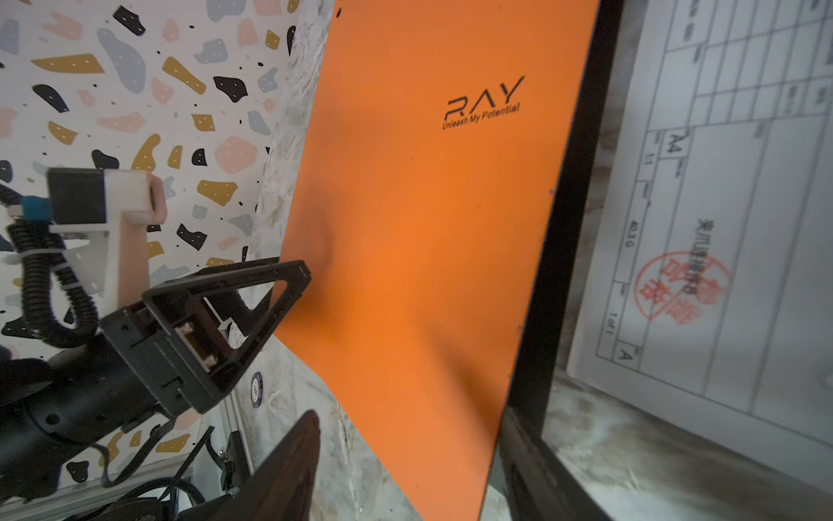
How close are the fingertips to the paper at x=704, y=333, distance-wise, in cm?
9.5 cm.
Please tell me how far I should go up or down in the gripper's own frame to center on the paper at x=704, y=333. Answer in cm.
Up 2.9 cm.
